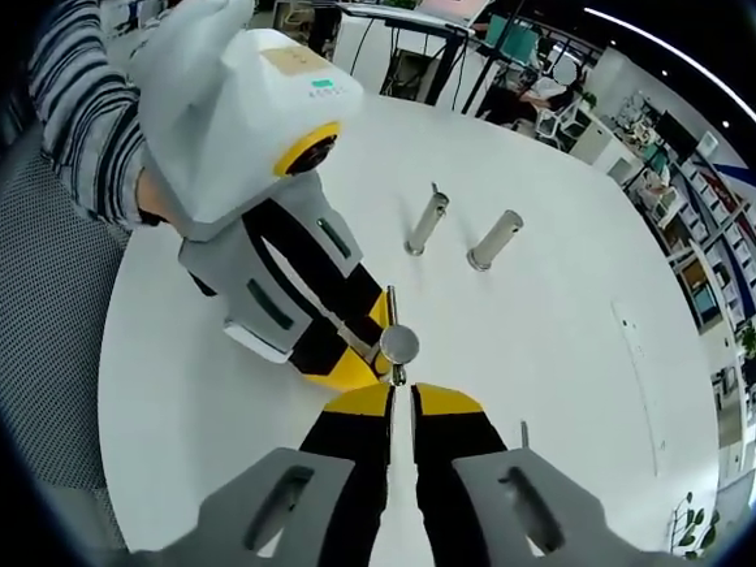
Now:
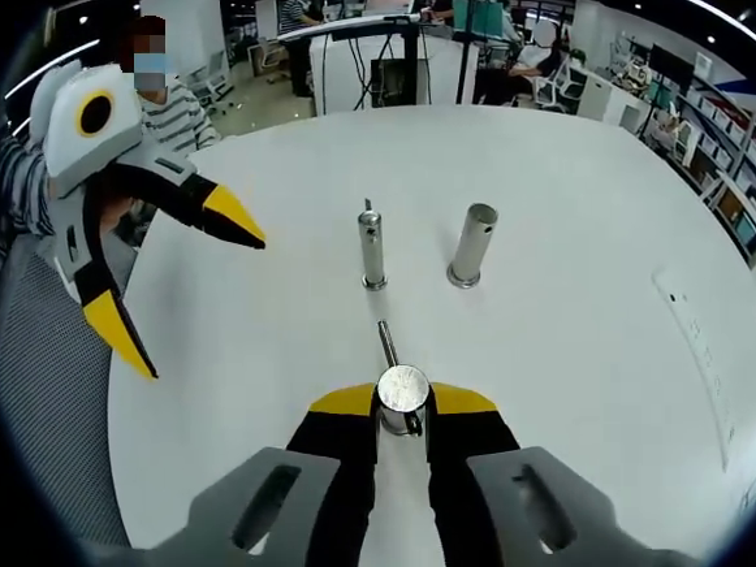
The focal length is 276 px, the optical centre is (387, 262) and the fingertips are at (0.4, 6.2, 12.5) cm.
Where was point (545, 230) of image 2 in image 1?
[539, 246]
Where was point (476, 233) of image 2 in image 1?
[505, 231]
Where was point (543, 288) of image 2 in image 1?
[533, 288]
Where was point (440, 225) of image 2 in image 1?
[462, 215]
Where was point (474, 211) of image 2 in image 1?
[509, 214]
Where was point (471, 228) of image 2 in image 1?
[502, 226]
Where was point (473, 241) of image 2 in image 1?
[499, 237]
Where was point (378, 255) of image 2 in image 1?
[431, 226]
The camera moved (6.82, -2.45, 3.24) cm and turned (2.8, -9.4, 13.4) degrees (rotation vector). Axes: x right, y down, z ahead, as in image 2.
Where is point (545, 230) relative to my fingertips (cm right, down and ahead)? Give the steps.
Same point in image 1: (539, 246)
Lens distortion: large, but it has little effect on this depth
With the camera's turn undone = (539, 246) rotated by (-2.8, 9.4, -13.4) degrees = (596, 214)
Disparity in x = 596 - 545 = 51 px
Pixels from centre = 596 - 387 = 209 px
Depth = (focal length · move right - pixels from centre · move ahead) / disparity = (276 · 6.82 - 209 · 3.24) / 51 = (1882.32 - 677.16) / 51 = 1205.16 / 51 = 23.6 cm
Right of the camera ≈ 15.5 cm
Down from the camera ≈ -3.1 cm
From the fingertips = (right, down, depth) - fingertips = (15.5, -3.1, 23.6) - (0.4, 6.2, 12.5) = (15.1, -9.3, 11.1) cm
Would closing now pinch that exact spot? no
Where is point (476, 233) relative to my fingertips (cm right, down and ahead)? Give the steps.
Same point in image 1: (505, 231)
Lens distortion: too large to triangulate
Estimated depth ≈ 16.4 cm
Right of the camera ≈ 5.5 cm
Down from the camera ≈ -1.8 cm
From the fingertips = (right, down, depth) - fingertips = (5.5, -1.8, 16.4) - (0.4, 6.2, 12.5) = (5.1, -8.0, 3.9) cm
Would closing now pinch that exact spot? no
